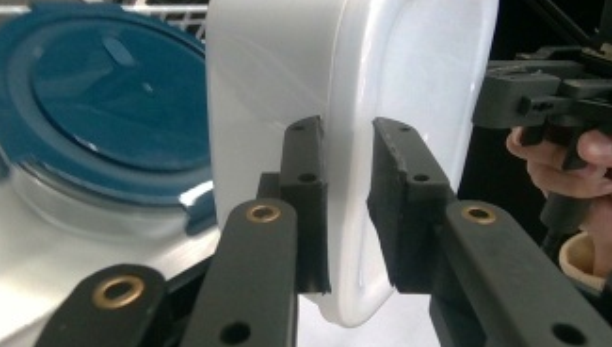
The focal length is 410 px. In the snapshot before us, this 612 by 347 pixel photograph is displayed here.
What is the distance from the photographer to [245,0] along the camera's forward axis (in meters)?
0.131

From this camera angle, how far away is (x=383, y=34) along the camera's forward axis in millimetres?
110

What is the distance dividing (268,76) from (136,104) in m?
0.120

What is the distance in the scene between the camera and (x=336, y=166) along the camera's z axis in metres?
0.121

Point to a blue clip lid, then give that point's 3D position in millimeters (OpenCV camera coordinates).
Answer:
(100, 114), at (-101, -29, 203)

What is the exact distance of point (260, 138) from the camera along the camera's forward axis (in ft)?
0.455

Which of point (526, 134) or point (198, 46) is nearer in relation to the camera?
point (526, 134)

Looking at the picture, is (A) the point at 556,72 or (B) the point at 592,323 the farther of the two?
(A) the point at 556,72

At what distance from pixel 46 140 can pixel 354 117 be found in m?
0.143

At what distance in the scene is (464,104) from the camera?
18.6cm

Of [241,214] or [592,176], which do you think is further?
[592,176]

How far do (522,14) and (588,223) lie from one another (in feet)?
3.238

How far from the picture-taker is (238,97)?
5.42 inches

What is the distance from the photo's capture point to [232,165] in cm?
14.9

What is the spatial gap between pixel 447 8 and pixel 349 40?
69mm

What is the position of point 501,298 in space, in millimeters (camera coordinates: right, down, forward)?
(26, 17, 54)

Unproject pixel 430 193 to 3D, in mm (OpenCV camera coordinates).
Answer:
(24, 4, 79)

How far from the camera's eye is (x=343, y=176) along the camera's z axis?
12.1cm
